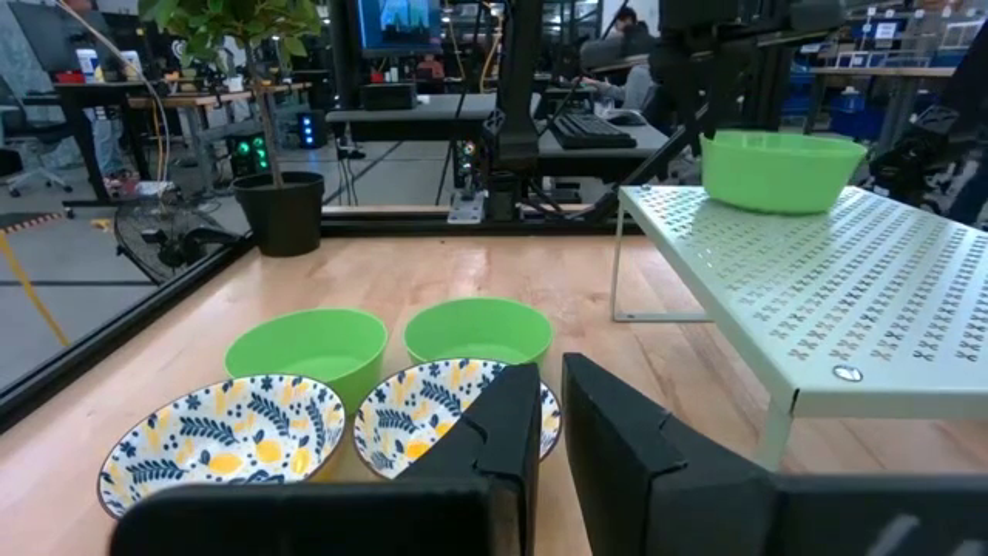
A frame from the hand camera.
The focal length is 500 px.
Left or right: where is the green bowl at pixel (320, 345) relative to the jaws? left
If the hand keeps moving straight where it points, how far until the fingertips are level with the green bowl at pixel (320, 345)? 11.3 inches
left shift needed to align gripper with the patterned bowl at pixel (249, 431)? yep
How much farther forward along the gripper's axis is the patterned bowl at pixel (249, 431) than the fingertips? 6.7 inches
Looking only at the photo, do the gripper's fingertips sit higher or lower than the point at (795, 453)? higher
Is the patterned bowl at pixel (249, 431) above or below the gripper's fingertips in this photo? below
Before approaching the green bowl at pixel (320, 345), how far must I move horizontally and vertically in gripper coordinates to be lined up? left 6.4 inches and down 5.5 inches
